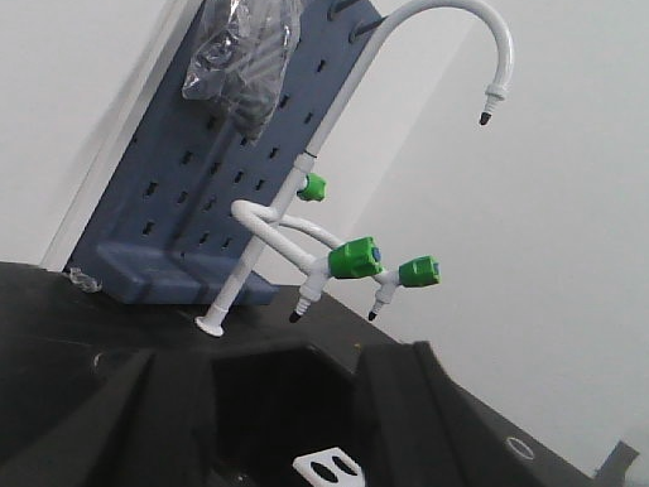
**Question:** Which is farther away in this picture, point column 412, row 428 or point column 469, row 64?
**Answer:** point column 469, row 64

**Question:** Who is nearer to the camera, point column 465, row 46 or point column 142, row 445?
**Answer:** point column 142, row 445

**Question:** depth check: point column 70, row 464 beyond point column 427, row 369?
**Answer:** no

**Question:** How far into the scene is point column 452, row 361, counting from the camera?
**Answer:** 54.9 inches

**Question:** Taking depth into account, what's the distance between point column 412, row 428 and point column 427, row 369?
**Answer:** 0.6 inches

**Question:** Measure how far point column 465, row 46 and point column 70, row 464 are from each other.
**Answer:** 57.4 inches

